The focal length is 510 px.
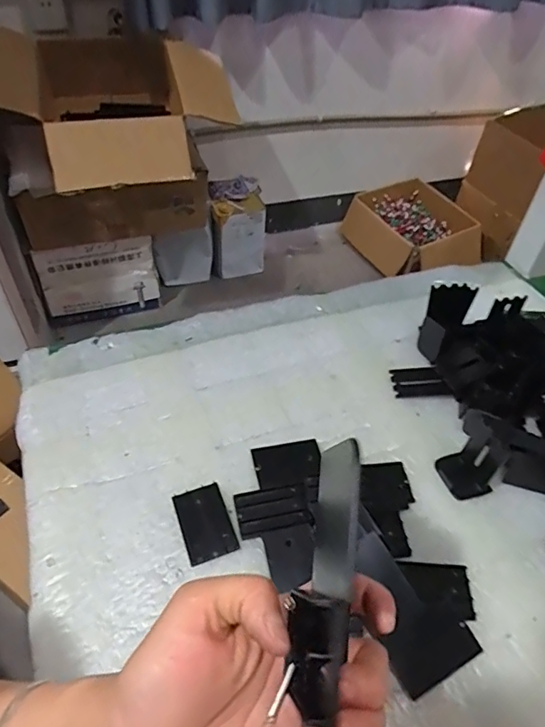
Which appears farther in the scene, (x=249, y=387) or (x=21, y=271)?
(x=21, y=271)

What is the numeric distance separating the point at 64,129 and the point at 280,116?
77.9cm

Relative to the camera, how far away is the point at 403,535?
36.8 centimetres

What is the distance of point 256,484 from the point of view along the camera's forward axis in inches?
15.27

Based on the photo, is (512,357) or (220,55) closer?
(512,357)

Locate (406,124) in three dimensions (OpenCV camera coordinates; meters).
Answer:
(0.473, -0.840, 1.785)

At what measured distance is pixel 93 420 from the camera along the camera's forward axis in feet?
1.391

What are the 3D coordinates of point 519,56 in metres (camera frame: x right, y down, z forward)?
(0.834, -1.036, 1.712)

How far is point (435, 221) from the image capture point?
1.920 metres

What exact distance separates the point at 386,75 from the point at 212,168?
628 millimetres

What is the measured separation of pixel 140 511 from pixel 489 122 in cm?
185.7

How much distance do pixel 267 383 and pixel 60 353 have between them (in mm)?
197

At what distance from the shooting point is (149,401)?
442mm

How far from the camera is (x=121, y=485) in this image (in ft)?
1.271

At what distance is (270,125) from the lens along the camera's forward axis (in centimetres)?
161.5

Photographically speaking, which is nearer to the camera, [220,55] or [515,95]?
[220,55]

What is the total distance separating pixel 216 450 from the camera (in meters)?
0.409

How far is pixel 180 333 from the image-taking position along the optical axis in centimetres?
50.4

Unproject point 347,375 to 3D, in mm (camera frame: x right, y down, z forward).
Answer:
(70, 11, 472)

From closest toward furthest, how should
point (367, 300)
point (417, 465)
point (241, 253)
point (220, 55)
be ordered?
point (417, 465)
point (367, 300)
point (220, 55)
point (241, 253)

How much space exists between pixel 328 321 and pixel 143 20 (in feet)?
3.986

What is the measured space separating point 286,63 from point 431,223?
77.0 cm

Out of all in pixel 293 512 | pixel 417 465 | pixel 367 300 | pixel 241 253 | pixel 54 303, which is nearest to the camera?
pixel 293 512
